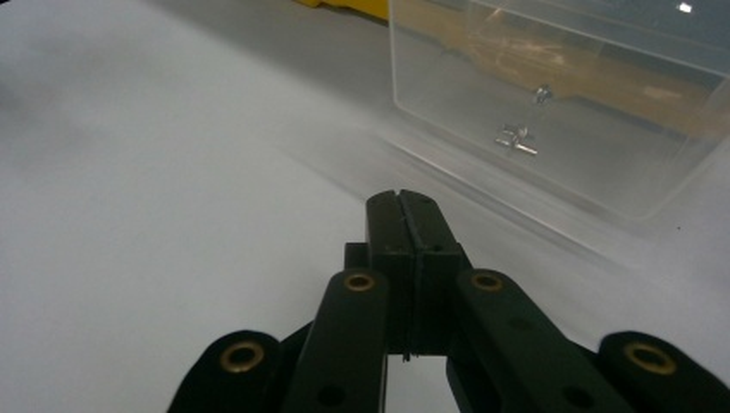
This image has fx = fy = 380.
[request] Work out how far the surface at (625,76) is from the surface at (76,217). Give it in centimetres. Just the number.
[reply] 27.3
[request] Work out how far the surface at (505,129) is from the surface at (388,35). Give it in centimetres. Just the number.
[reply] 11.4
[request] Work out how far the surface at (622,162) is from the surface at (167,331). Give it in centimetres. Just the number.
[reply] 21.7
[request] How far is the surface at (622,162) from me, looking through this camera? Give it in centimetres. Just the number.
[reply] 17.8
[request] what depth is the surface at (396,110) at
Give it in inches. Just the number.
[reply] 8.4
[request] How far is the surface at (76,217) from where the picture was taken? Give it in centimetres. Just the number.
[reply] 18.6
